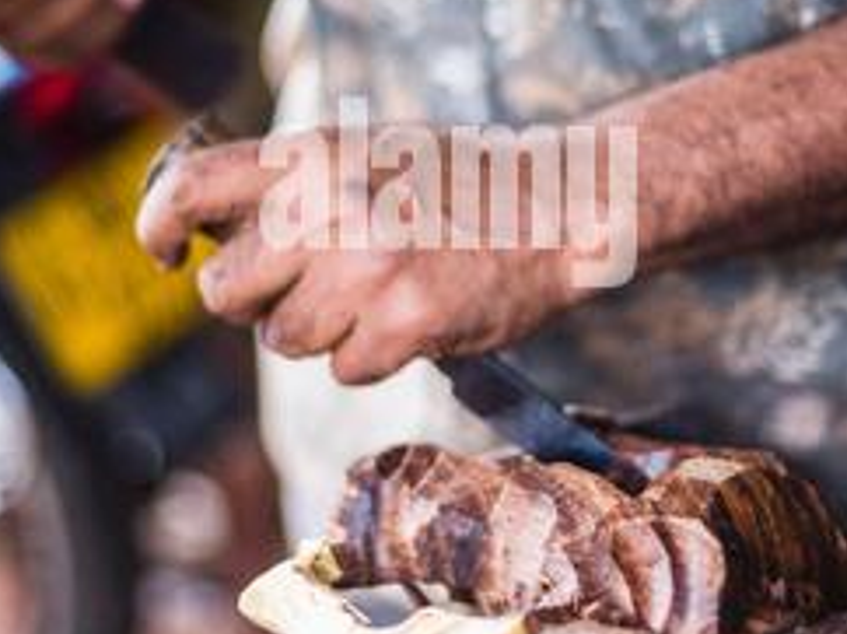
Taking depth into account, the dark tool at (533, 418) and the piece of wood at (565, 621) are eleven centimetres apart.
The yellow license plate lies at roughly one hundred seventy-two centimetres from the camera.
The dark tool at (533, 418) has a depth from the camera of ninety-two centimetres.
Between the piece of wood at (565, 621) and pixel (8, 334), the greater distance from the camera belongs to pixel (8, 334).
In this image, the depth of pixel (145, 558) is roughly one hundred eighty-one centimetres.
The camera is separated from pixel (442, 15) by one hundred eight centimetres.
